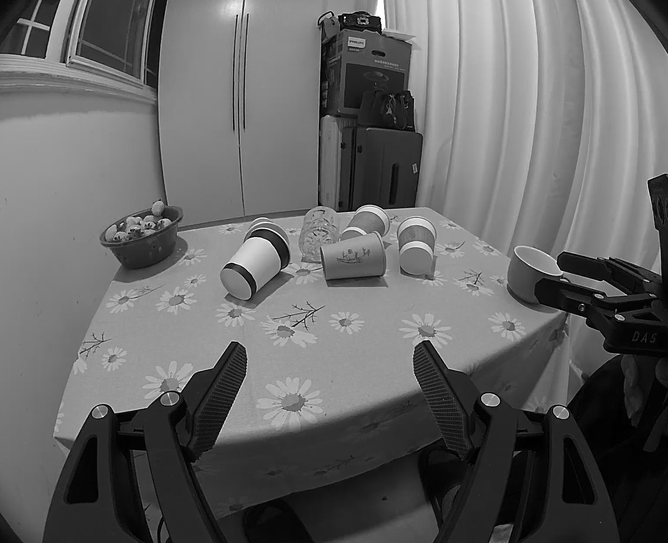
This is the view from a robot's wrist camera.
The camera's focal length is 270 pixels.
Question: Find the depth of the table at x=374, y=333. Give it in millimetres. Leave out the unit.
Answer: 314

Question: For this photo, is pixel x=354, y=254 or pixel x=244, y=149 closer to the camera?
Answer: pixel x=354, y=254

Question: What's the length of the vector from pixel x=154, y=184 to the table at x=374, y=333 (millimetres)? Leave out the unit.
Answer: 1571

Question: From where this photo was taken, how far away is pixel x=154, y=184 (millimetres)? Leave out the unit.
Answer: 1266

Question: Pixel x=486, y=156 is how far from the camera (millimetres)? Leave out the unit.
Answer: 972

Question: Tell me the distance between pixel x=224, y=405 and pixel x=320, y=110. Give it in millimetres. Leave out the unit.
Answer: 1796

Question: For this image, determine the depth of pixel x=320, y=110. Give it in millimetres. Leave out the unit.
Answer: 1514

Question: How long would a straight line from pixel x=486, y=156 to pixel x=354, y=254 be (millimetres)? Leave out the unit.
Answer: 999

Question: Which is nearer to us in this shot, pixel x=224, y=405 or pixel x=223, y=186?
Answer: pixel x=224, y=405

